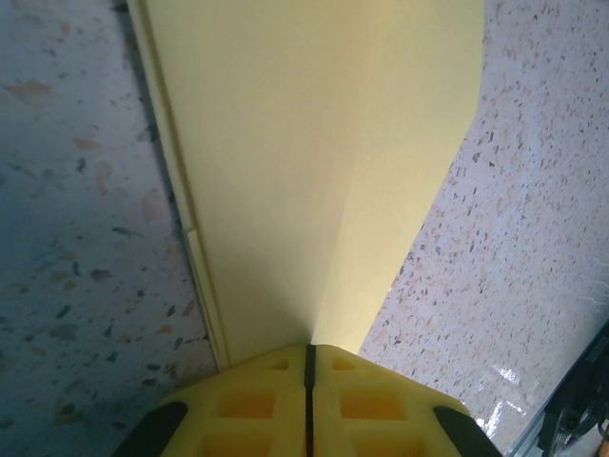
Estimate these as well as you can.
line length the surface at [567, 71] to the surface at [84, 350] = 186 millimetres
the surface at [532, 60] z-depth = 126 millimetres
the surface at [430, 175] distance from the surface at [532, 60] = 62 millimetres
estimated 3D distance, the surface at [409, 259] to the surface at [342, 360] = 44 millimetres
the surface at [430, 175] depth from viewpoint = 108 millimetres
